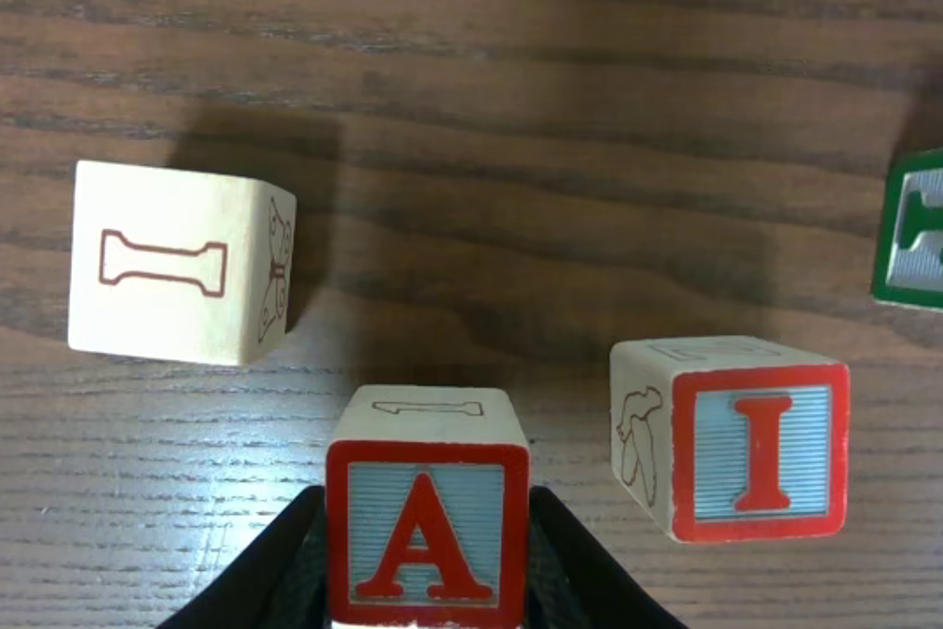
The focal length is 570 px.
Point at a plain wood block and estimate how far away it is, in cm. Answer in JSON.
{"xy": [182, 235], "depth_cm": 8.8}
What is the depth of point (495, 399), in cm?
10.1
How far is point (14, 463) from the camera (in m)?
0.123
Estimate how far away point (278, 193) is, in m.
0.099
